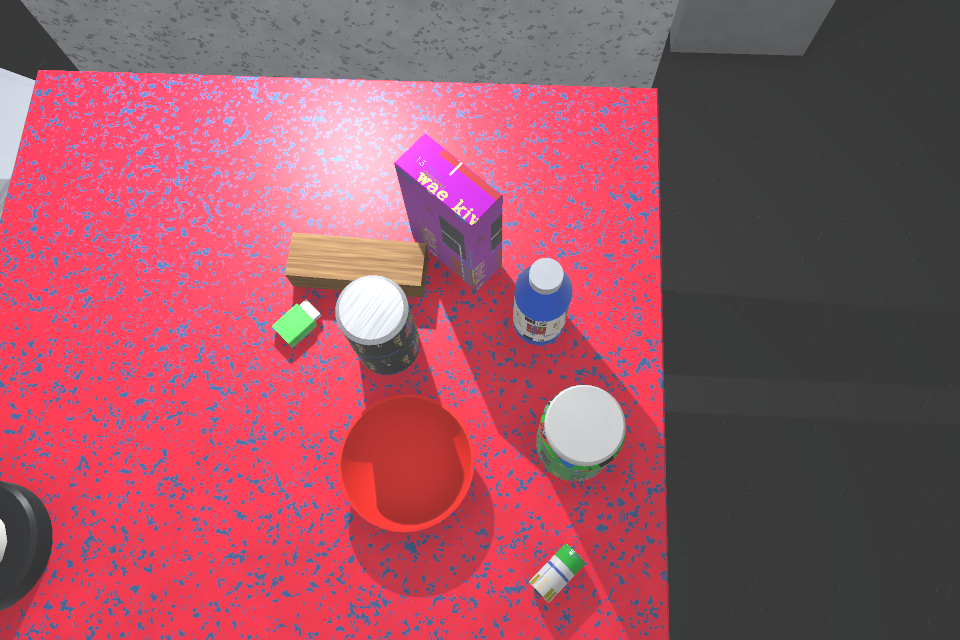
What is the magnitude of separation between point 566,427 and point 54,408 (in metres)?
0.527

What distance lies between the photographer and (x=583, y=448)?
26.62 inches

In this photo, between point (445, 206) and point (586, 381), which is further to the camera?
point (586, 381)

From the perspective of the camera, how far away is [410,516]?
75.9 centimetres

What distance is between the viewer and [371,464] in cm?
78.4

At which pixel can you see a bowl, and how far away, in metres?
[406,463], 0.785 metres

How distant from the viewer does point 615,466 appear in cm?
78.4

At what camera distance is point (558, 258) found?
85.1 centimetres

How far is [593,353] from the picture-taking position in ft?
2.687

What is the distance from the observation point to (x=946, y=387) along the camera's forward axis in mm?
1683

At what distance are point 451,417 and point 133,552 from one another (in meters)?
0.335

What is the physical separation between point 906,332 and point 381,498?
1402 mm

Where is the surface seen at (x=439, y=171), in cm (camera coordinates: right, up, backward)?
(-3.6, 13.1, -70.0)

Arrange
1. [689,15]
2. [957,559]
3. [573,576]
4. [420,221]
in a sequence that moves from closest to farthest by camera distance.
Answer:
[573,576], [420,221], [957,559], [689,15]

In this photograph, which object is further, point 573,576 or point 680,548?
point 680,548

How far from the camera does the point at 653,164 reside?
0.883 meters

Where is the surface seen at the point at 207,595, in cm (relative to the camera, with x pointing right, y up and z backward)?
(-25.9, -26.2, -75.5)

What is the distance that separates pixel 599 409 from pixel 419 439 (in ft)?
0.654

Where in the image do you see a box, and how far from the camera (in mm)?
[452,211], 689 mm
